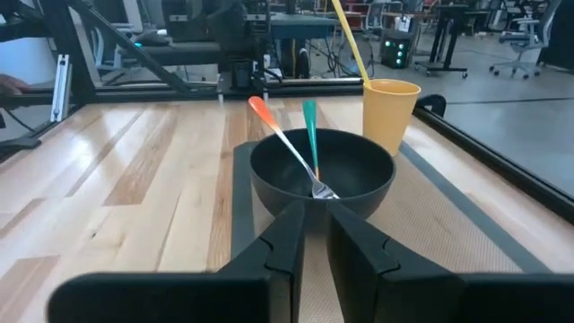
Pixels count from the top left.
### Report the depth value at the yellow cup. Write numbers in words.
thirty-nine centimetres

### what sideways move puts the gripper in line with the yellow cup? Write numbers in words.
thirteen centimetres to the right

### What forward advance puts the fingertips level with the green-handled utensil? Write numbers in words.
twenty-seven centimetres

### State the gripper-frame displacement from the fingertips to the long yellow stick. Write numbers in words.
six centimetres to the right, then nine centimetres up, then thirty-one centimetres forward

